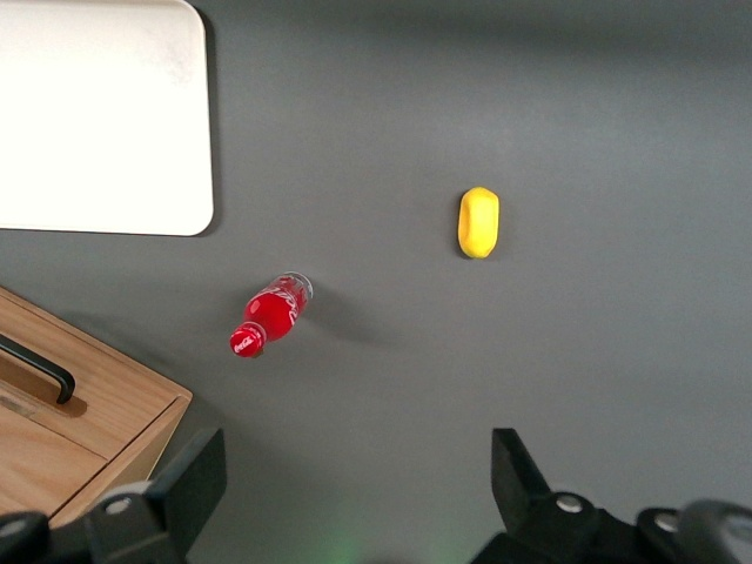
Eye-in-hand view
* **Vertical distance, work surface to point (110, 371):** 4.5 cm
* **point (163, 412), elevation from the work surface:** 6.3 cm
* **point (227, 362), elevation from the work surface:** 0.0 cm
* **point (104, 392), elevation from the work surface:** 8.3 cm
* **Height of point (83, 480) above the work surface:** 20.3 cm
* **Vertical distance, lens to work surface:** 56.4 cm
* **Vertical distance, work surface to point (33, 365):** 13.4 cm
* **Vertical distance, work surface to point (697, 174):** 0.0 cm
